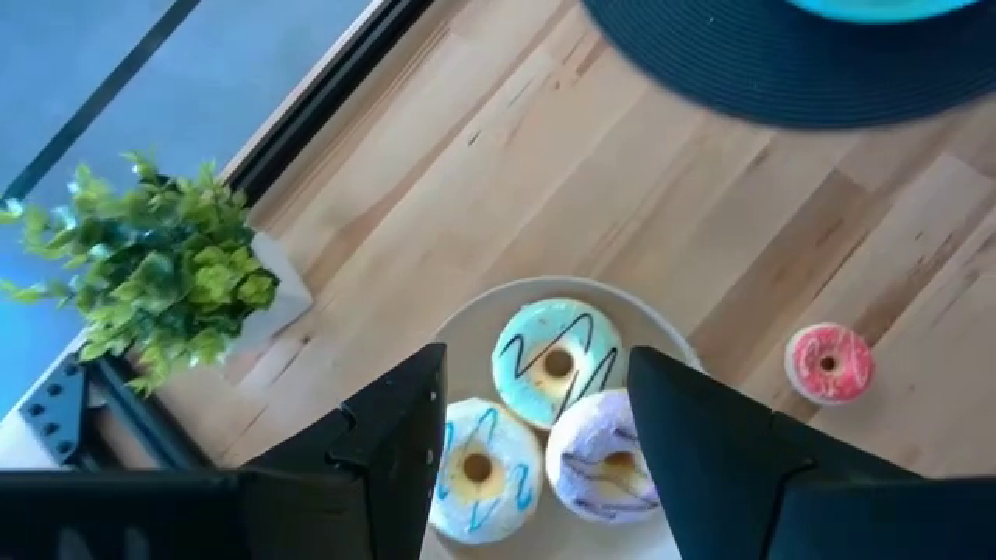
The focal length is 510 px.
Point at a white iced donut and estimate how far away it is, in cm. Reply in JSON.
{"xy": [557, 357], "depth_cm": 32.1}
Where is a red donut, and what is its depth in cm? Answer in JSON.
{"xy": [828, 355], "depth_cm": 31.1}
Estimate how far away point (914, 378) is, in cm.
31.3
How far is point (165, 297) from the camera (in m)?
0.258
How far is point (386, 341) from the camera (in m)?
0.377
